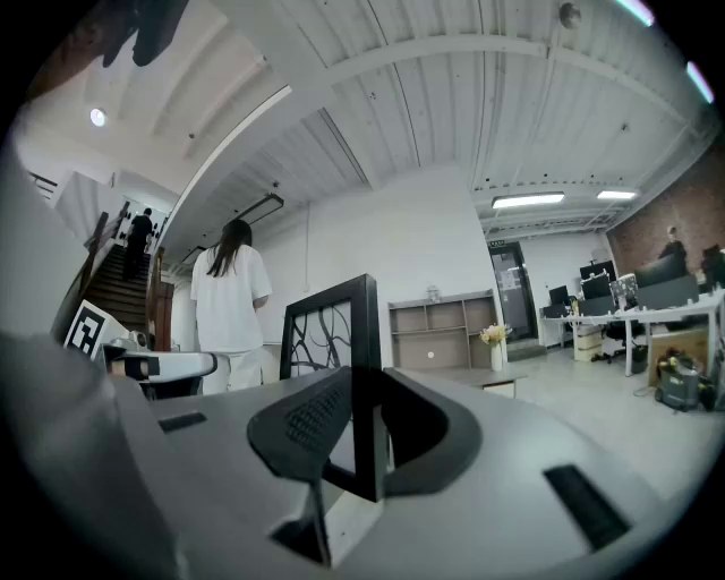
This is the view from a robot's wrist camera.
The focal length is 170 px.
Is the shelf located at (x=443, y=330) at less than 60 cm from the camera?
No.
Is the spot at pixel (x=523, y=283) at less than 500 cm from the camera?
Yes.
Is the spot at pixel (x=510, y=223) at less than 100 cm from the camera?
No.
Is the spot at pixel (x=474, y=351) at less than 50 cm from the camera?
No.
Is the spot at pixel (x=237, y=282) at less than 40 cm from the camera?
No.
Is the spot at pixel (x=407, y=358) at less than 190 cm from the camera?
Yes.
